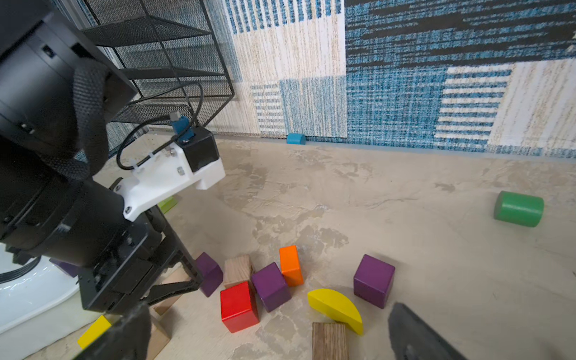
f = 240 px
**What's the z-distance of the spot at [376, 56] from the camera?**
386 mm

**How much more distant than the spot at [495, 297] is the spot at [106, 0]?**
282 mm

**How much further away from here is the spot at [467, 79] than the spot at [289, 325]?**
118 mm

